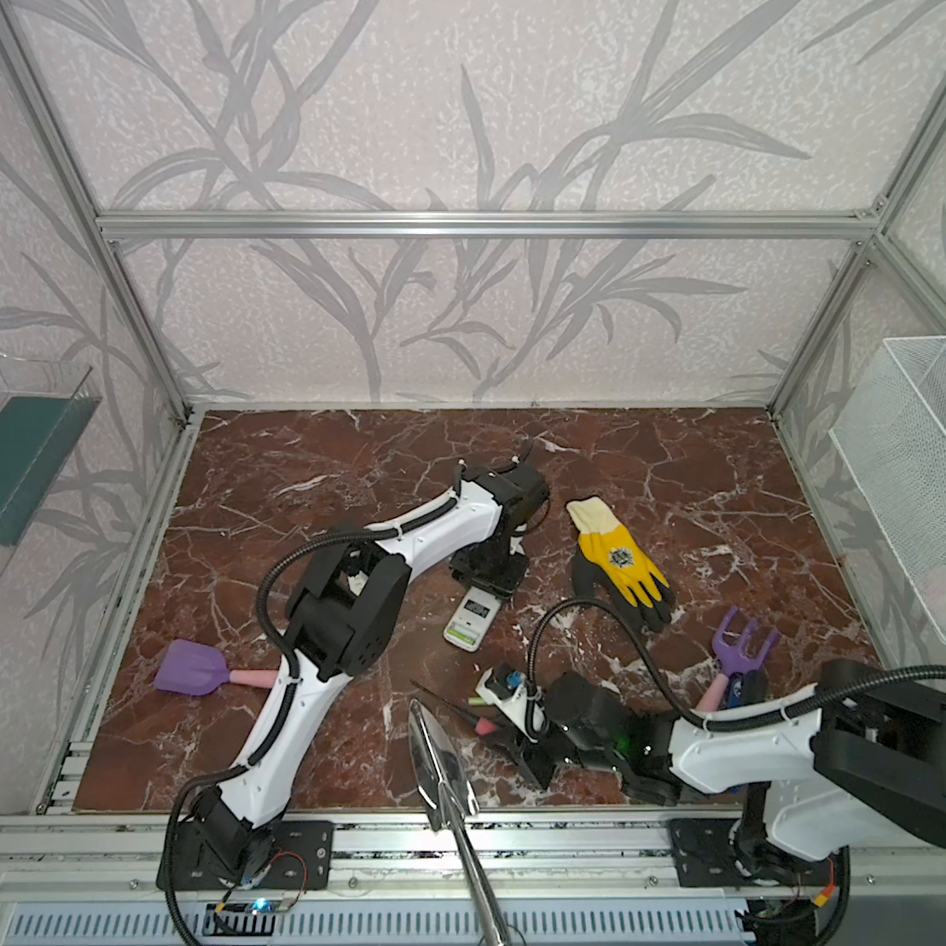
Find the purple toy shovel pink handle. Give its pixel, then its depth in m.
(186, 667), 0.895 m
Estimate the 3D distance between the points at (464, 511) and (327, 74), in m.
0.610
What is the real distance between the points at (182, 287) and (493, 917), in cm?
102.5
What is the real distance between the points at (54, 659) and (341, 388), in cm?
66.3
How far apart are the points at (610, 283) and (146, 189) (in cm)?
75.5
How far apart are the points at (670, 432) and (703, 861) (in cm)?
71.6
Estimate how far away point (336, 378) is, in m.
1.246
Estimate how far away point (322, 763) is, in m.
0.831
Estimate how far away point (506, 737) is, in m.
0.758
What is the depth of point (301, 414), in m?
1.251
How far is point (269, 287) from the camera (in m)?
1.084
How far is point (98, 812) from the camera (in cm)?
79.5
